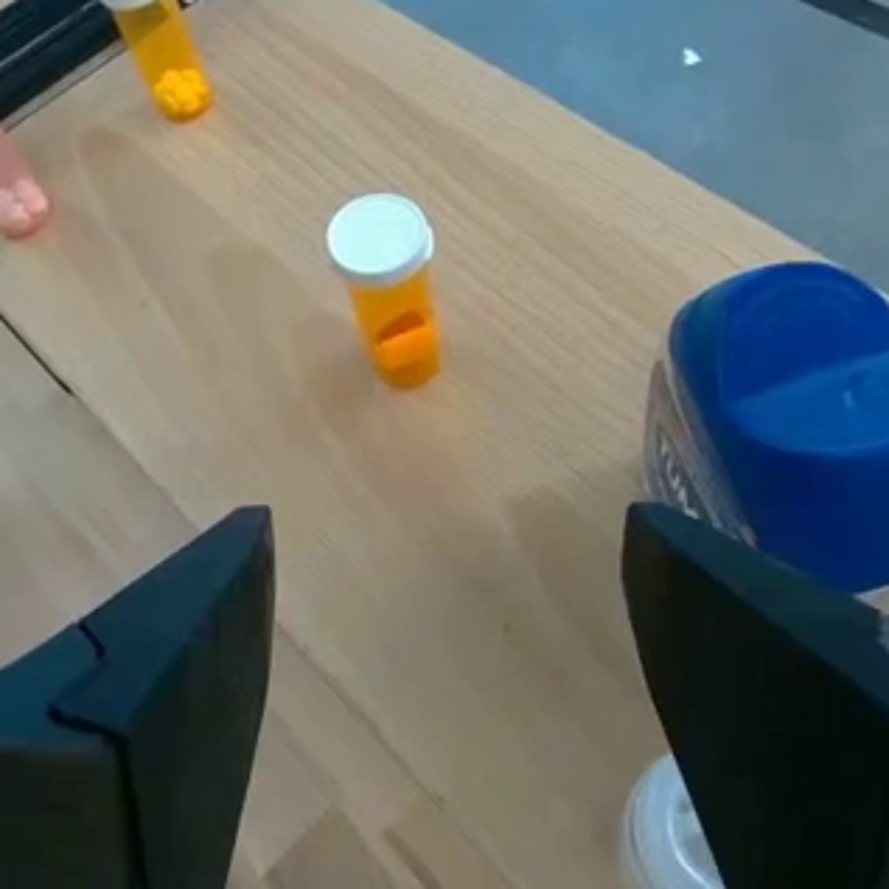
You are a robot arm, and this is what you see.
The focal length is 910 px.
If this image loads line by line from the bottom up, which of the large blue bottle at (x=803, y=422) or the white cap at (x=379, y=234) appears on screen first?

The large blue bottle.

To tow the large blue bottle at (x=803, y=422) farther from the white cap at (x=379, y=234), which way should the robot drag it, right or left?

Right.

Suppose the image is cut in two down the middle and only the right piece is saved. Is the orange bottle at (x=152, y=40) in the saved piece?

No.

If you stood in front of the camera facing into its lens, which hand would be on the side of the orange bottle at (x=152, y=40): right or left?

Right.

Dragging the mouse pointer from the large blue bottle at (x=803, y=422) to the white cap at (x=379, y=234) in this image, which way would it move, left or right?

Left.

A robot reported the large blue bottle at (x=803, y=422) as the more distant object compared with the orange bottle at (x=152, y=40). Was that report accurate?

No.

